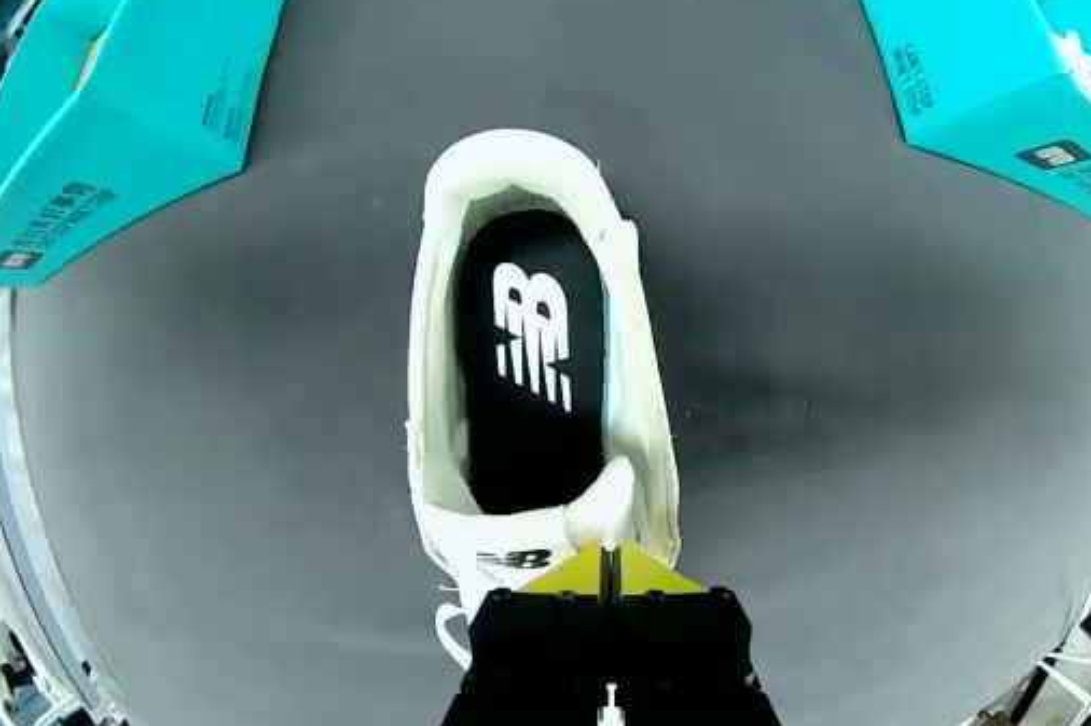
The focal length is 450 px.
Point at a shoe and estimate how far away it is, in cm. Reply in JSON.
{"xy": [540, 431], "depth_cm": 18.1}
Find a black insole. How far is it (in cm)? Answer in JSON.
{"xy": [529, 289], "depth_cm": 17.1}
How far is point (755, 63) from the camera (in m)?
0.207
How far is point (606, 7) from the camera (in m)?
0.193
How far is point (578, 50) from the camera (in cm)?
19.5
